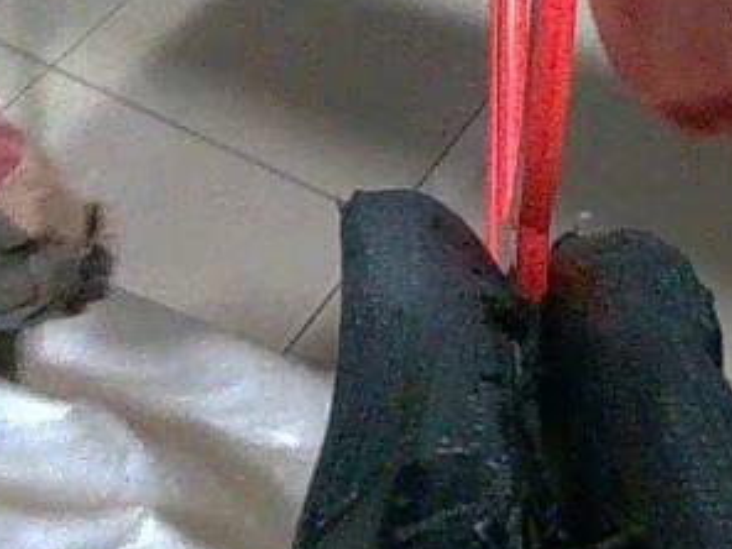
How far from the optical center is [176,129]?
1135 mm

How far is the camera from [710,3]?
2.04 inches

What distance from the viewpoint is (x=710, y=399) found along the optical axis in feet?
0.216

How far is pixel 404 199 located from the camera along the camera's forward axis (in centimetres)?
9.0

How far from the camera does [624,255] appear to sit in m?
0.081

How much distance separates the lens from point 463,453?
62 mm

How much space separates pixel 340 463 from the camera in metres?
0.064

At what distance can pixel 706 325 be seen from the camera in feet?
0.248
